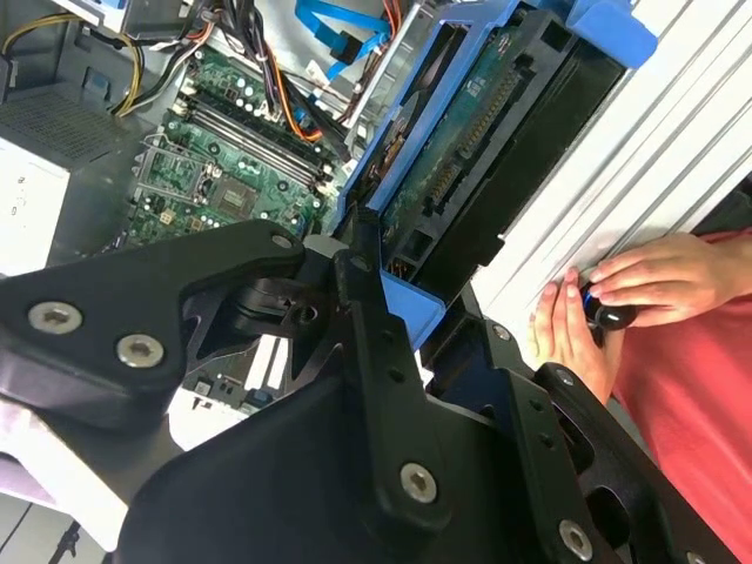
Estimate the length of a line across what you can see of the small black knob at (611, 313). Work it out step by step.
Actual size ≈ 5.5 cm
Edges: (583, 299), (629, 323)
Size in the image = √((629 − 583)² + (323 − 299)²) = 52 px
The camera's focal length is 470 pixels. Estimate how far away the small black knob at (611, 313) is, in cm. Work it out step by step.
Distance = focal length × actual size / size in the image = 470 × 5.5 / 52 = 49.7 cm
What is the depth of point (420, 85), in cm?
18.3
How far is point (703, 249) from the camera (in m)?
0.487
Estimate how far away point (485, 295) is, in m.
0.565
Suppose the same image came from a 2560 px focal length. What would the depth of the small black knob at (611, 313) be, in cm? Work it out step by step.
Distance = focal length × actual size / size in the image = 2560 × 5.5 / 52 = 270.8 cm
